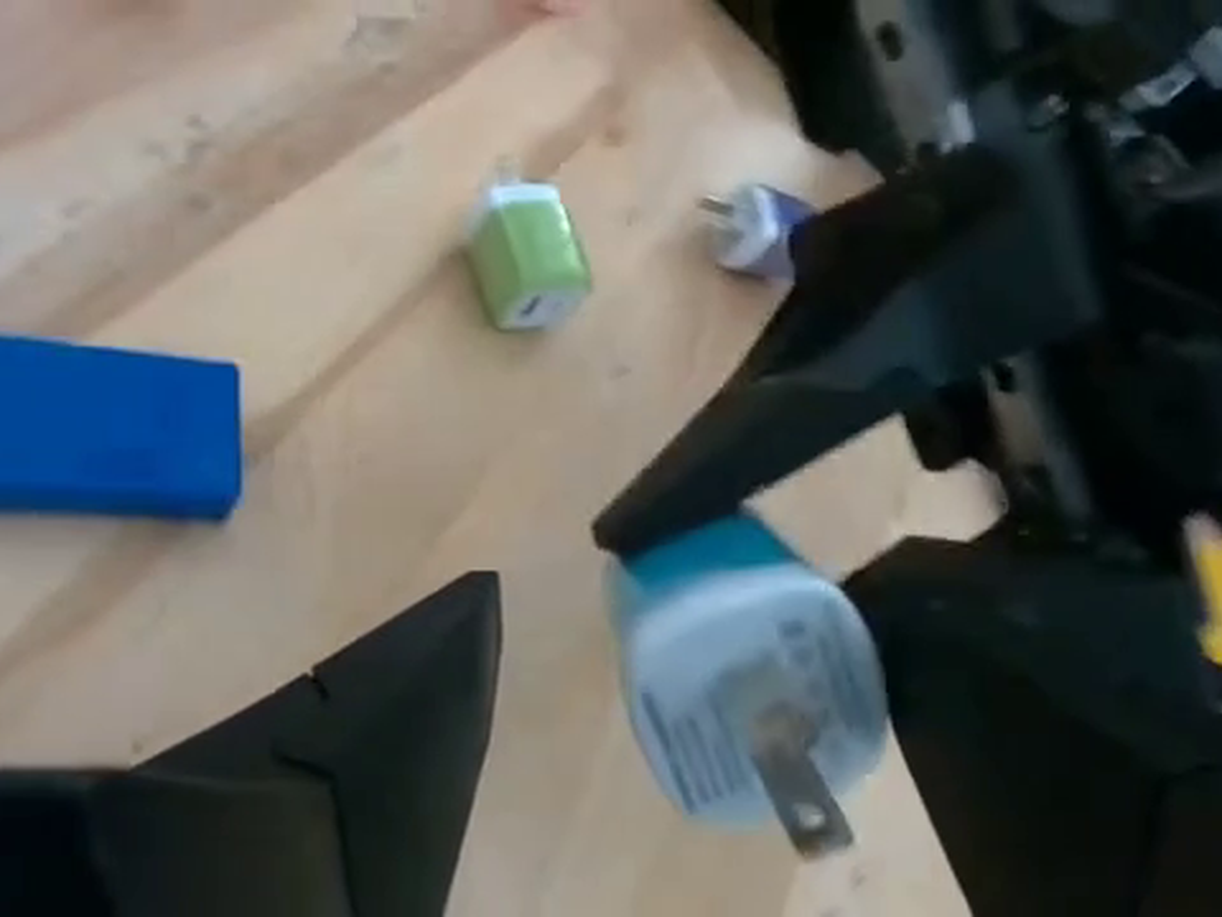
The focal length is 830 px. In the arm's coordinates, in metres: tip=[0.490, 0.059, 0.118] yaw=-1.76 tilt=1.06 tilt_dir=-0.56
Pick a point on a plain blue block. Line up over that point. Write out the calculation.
Plain blue block: pixel (36, 424)
Where the gripper would land: (684, 602)
Error right in the image ≈ -0.088 m
Error up in the image ≈ 0.050 m
Image right, in the arm's axes = (cos(yaw), sin(yaw)) = (cos(-1.76), sin(-1.76)) = (-0.188, -0.982)
Image up, in the arm's axes = (-sin(yaw), cos(yaw)) = (0.982, -0.188)
Move = error right * image right + error up * image up = -0.088 * (-0.188, -0.982) + 0.050 * (0.982, -0.188) = (0.066, 0.077) m
Goal = tip + move = (0.490, 0.059) + (0.066, 0.077) = (0.556, 0.136) m
Distance to move = sqrt(0.066^2 + 0.077^2) = 0.101 m
Lined up before the move (within 0.02 m)? 0.101 >= 0.02, so no
